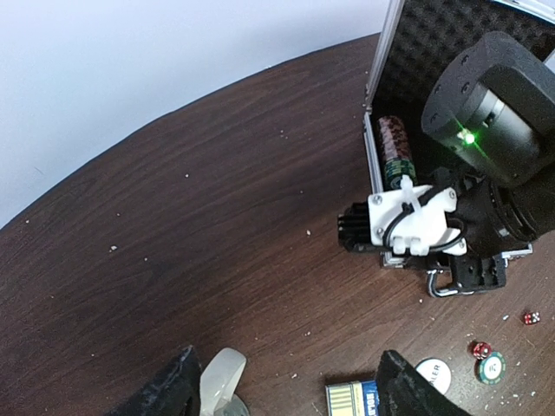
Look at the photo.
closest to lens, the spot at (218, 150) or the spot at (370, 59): spot at (218, 150)
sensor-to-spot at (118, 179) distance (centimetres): 38.1
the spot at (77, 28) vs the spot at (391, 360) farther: spot at (77, 28)
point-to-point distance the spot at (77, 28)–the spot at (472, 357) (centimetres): 61.4
